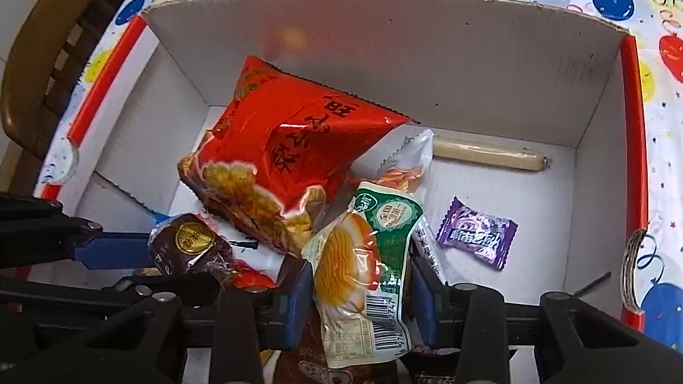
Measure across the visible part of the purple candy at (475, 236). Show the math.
True size ≈ 2.4 cm
Endpoints: (469, 252), (485, 214)
Apparent size = √((485 − 469)² + (252 − 214)²) = 41 px
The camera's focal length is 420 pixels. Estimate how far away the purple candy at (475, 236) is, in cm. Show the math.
Distance = focal length × true size ÷ apparent size = 420 × 2.4 ÷ 41 = 24.6 cm
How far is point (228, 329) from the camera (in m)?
0.075
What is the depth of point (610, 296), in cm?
13.1
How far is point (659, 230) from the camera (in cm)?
21.0
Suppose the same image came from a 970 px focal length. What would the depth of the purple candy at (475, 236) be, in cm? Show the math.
Distance = focal length × true size ÷ apparent size = 970 × 2.4 ÷ 41 = 56.8 cm
